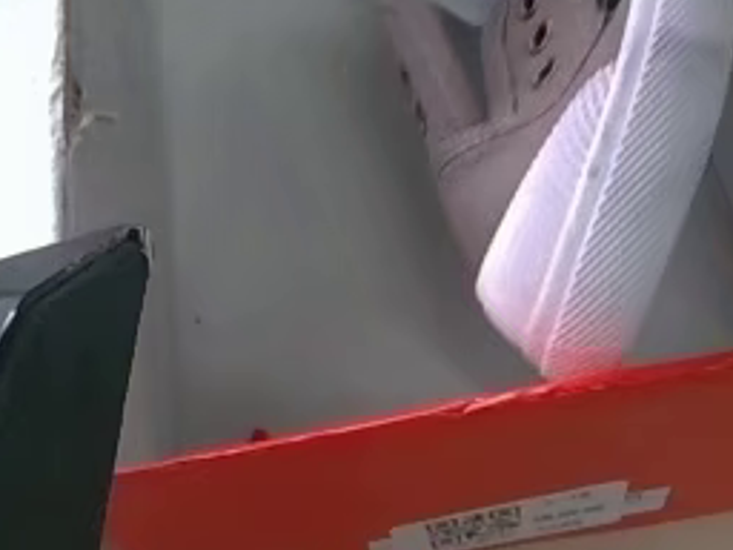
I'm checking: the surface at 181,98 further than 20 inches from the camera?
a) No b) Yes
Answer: a
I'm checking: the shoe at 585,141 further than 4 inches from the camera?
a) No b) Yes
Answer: b
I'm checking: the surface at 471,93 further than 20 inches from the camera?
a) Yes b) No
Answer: b
